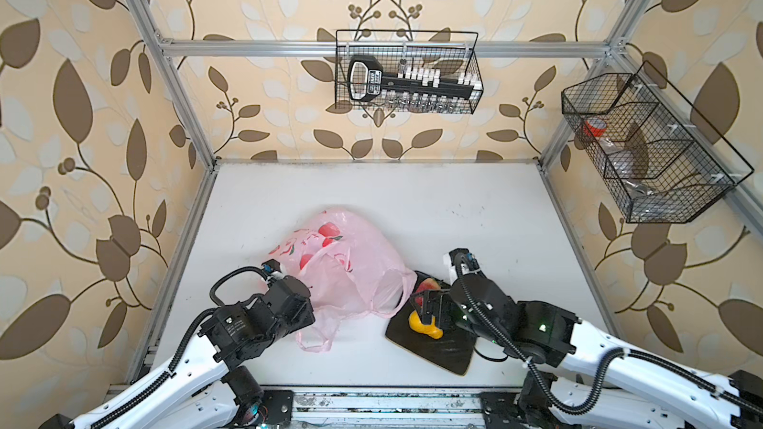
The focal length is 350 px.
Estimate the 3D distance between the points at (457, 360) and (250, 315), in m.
0.50
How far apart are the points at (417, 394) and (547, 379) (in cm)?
27.4
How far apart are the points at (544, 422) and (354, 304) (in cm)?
42.8
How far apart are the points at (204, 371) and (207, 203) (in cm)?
73.8
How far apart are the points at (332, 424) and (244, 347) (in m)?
0.36
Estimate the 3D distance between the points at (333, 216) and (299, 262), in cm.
16.9
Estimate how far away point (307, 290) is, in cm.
60.0
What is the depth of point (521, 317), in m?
0.54
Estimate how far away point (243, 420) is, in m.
0.66
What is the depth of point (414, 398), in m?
0.78
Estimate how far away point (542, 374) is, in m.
0.67
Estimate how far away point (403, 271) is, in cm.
82.3
